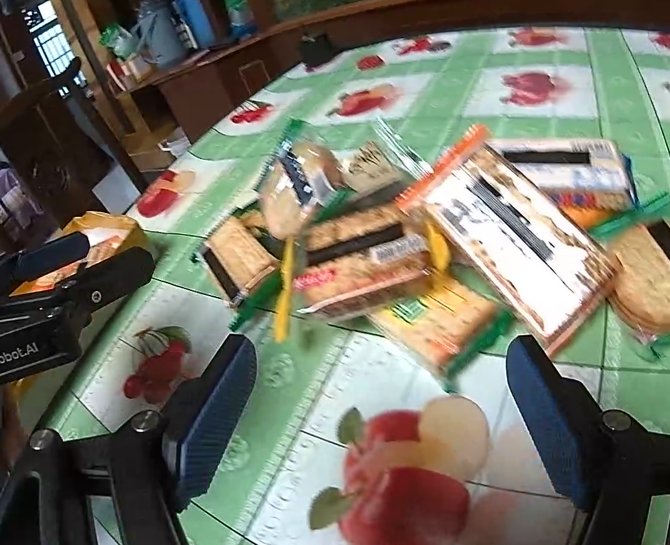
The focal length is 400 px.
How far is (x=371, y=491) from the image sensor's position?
0.539 ft

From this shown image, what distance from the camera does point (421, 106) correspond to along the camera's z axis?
1.307 ft

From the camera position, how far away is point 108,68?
161.9 centimetres

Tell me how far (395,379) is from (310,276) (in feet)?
0.23

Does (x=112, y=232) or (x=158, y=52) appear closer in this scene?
(x=112, y=232)

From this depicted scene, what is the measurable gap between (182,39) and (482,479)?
1.92 meters

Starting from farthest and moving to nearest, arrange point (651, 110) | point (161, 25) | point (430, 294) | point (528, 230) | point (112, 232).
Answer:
point (161, 25), point (112, 232), point (651, 110), point (430, 294), point (528, 230)

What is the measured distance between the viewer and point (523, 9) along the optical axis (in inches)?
35.00

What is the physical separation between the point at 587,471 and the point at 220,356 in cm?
9.3

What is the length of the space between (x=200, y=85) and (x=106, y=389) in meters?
1.50

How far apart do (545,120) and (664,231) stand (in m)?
0.18

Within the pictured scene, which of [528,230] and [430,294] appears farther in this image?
[430,294]

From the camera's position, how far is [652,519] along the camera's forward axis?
0.10m

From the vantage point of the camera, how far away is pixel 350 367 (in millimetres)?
215

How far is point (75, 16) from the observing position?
4.855ft

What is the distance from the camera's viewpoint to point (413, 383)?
196mm

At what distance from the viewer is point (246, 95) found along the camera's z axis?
1466 millimetres

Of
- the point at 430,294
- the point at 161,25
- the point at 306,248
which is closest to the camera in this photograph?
the point at 430,294

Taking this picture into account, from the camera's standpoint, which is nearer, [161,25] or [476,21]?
[476,21]

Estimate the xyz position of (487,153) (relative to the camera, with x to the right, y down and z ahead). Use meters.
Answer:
(0.083, -0.064, 0.200)

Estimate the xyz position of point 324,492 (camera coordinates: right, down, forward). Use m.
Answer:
(-0.007, 0.105, 0.171)

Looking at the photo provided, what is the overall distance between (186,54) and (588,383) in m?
1.89

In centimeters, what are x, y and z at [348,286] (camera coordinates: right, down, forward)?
(0.7, 0.7, 20.6)
